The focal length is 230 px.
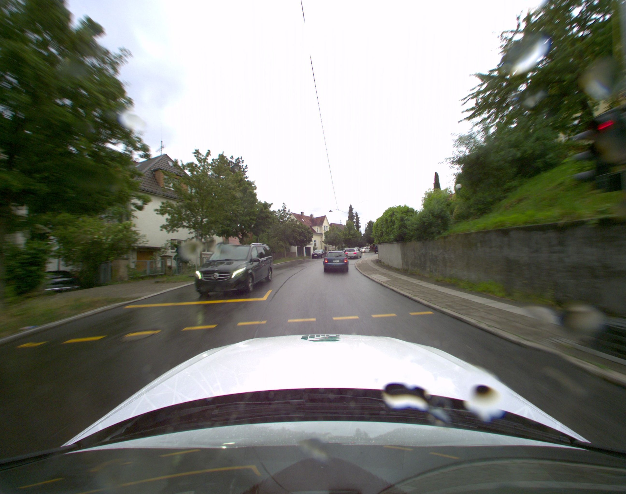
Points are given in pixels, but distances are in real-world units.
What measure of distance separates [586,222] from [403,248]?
9.56 metres

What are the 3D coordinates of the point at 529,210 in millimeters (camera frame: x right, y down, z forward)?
(5594, -904, 6173)

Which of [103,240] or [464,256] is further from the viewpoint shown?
[103,240]

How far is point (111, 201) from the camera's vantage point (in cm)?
683

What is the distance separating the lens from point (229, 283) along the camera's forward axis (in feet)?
26.1

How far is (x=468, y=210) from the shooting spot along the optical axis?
1089 cm

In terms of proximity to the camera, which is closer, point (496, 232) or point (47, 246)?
point (496, 232)

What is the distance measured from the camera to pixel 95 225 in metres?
14.1

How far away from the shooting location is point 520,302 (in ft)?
18.9

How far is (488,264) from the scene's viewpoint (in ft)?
23.7

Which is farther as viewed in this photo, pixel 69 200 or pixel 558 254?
pixel 69 200

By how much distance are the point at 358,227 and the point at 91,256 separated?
2384 inches

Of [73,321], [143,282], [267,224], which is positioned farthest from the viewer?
[267,224]

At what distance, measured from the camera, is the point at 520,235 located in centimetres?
620

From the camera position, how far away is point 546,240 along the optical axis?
554 cm

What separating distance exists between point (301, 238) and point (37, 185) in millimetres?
32040

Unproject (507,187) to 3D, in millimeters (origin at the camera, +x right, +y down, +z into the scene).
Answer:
(7797, -2377, 9630)

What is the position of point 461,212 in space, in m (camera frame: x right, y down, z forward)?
(6.89, -1.55, 11.18)

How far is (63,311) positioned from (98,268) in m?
10.3

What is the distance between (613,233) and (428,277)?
20.3 feet

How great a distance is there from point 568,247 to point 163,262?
20131mm

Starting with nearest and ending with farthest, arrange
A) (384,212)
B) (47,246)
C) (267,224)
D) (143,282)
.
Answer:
1. (47,246)
2. (143,282)
3. (384,212)
4. (267,224)

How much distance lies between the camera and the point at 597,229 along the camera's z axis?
4591 millimetres
